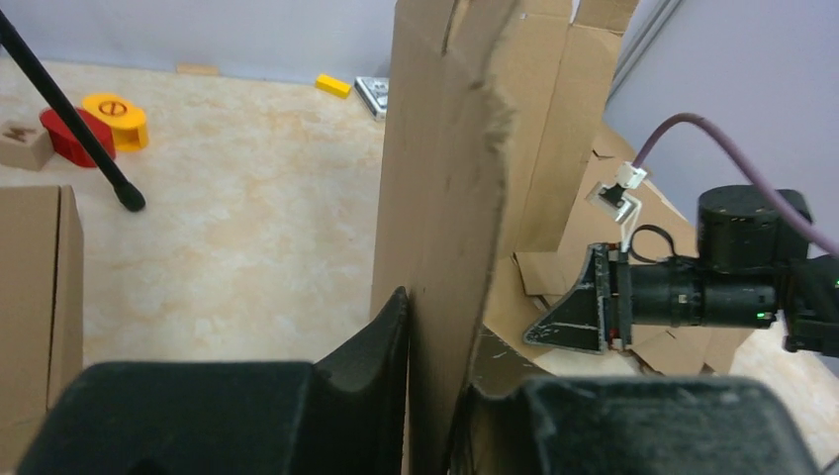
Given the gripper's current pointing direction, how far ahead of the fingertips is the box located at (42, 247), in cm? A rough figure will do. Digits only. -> 10
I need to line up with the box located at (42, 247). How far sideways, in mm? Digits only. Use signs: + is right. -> -265
